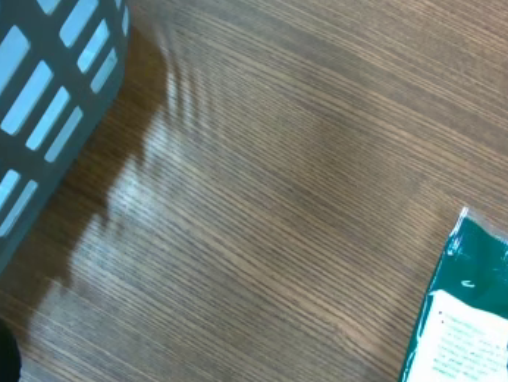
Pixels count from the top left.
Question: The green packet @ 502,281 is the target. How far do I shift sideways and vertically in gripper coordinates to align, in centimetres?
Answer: 12.3 centimeters to the right, 8.5 centimeters down

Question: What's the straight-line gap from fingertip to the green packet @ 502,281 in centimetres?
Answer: 19.6 centimeters

